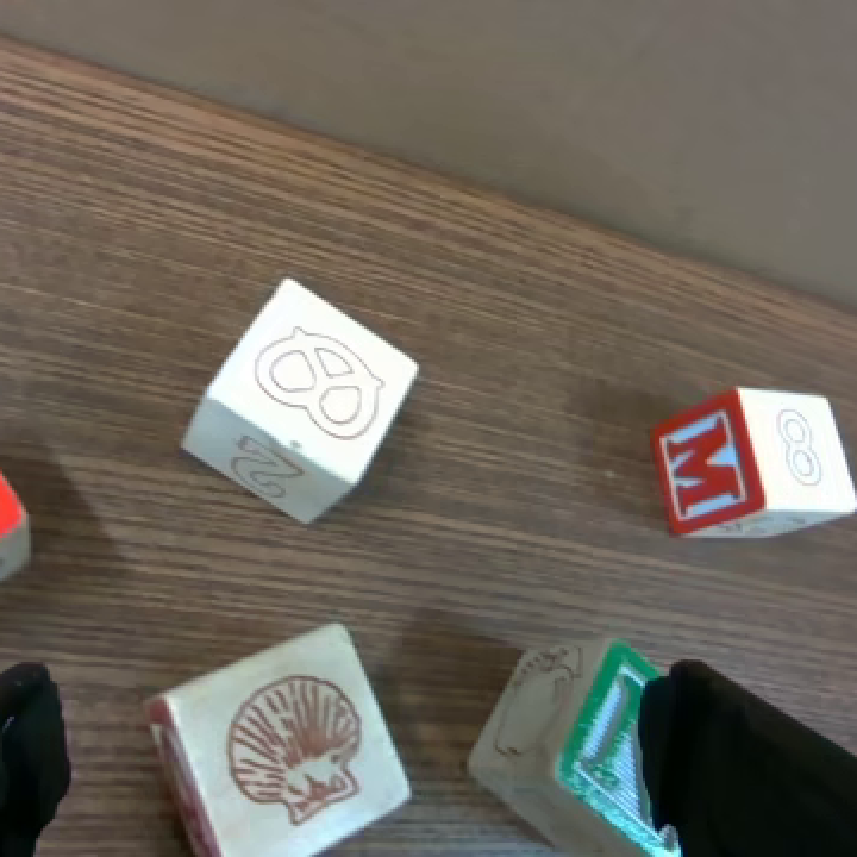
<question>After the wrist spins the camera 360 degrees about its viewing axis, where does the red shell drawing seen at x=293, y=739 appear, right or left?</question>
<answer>Left.</answer>
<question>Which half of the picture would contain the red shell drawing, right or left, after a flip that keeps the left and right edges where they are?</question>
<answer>Left.</answer>
